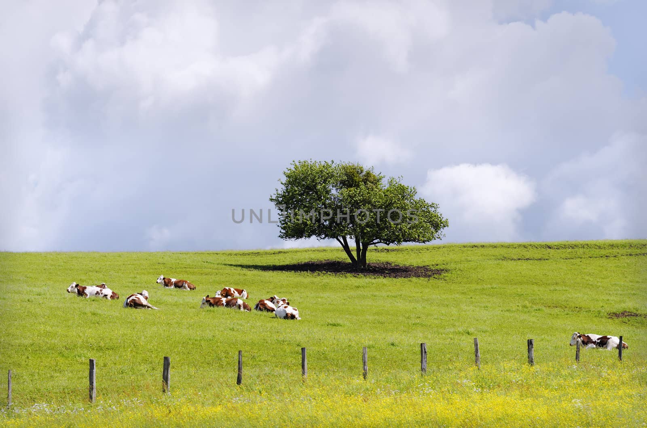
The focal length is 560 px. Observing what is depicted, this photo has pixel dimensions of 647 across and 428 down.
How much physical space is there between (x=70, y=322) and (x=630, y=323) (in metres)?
33.0

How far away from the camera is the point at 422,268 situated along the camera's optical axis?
58.8 meters

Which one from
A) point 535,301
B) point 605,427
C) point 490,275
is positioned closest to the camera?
point 605,427

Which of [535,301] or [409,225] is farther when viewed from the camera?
[409,225]

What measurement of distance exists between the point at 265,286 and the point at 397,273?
51.1 feet

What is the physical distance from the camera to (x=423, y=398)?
48.9 ft

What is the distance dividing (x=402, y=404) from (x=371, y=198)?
45.6m

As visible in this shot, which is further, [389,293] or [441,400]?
[389,293]

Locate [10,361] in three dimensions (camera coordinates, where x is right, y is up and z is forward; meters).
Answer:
(-11.56, -5.46, 20.53)

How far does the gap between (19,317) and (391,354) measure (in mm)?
17433

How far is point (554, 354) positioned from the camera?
24.5 metres

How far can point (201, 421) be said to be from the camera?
13625 millimetres

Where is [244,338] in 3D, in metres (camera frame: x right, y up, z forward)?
(-3.46, -5.46, 24.42)

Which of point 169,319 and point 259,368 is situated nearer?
point 259,368

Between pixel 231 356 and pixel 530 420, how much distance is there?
473 inches

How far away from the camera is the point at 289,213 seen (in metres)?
61.9

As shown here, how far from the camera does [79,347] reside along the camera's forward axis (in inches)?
875

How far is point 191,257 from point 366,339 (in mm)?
43126

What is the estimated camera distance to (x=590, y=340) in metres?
27.3

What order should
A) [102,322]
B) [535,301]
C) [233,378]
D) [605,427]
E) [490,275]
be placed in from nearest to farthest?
[605,427]
[233,378]
[102,322]
[535,301]
[490,275]

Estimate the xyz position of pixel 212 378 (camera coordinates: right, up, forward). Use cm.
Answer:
(-362, -538, 1819)

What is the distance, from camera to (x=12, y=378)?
1867 cm

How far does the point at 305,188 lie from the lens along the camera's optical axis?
61.8 meters
